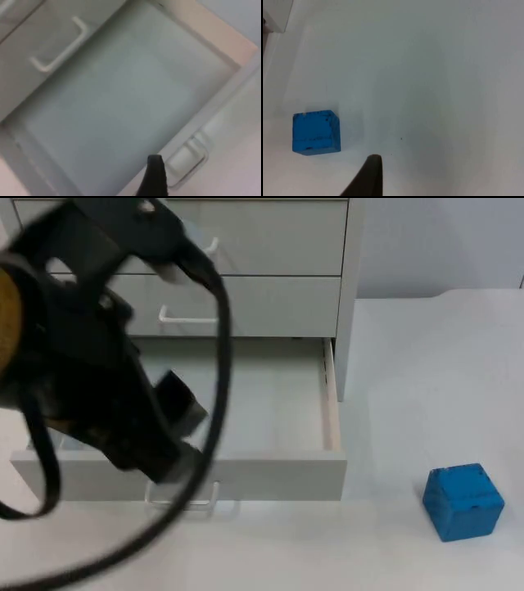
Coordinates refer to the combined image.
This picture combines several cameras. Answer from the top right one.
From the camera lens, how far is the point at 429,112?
379 millimetres

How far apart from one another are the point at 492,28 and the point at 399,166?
0.281 meters

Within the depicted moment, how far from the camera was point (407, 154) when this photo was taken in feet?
1.175

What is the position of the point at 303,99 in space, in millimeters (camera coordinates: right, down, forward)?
(-138, -8, 385)

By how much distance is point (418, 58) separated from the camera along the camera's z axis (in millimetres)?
410

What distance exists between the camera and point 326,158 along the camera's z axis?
1.168 ft

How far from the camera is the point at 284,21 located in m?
0.424

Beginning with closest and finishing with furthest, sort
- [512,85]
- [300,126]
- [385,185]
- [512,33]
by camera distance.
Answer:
[300,126], [385,185], [512,85], [512,33]

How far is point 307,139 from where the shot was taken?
0.315m

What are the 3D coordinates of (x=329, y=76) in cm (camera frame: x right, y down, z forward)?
(-10.1, -4.6, 39.8)

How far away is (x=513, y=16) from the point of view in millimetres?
437

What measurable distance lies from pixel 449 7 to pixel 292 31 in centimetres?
27.6

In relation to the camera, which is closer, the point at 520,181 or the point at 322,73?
the point at 520,181

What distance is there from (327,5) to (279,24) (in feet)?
0.294

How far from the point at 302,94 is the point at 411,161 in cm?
19.6

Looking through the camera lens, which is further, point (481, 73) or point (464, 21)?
point (464, 21)

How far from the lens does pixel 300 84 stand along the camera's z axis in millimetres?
393

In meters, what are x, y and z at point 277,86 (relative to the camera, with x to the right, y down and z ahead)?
(-0.181, -0.030, 0.393)

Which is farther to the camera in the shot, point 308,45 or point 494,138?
point 308,45

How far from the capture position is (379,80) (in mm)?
396

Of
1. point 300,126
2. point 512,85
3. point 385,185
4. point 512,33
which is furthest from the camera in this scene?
point 512,33

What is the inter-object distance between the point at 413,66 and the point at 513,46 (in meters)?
0.170
